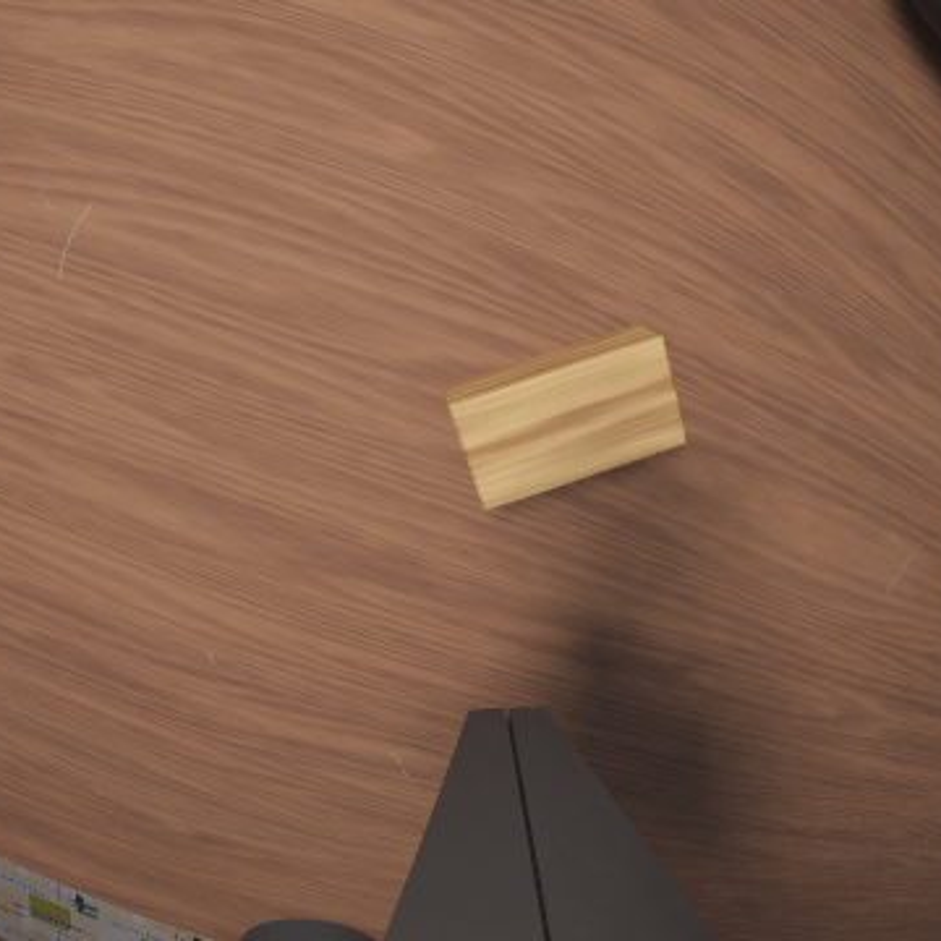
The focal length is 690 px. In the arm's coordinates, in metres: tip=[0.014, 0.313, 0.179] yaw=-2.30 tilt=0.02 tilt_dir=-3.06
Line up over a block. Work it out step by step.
Block: at (568, 414)
Spot straight below the gripper: (457, 444)
Offset right in the image ≈ 0.030 m
Offset up in the image ≈ 0.017 m
Image right, in the arm's axes = (cos(yaw), sin(yaw)) = (cos(-2.30), sin(-2.30)) = (-0.666, -0.746)
Image up, in the arm's axes = (-sin(yaw), cos(yaw)) = (0.746, -0.666)
Move = offset right · image right + offset up · image up = 0.030 · (-0.666, -0.746) + 0.017 · (0.746, -0.666) = (-0.007, -0.034) m
New position = tip + move = (0.014, 0.313) + (-0.007, -0.034) = (0.007, 0.279) m
Length of the move = √((-0.007)² + (-0.034)²) = 0.035 m
Already lined up (within 0.02 m)? 0.035 ≥ 0.02, so no
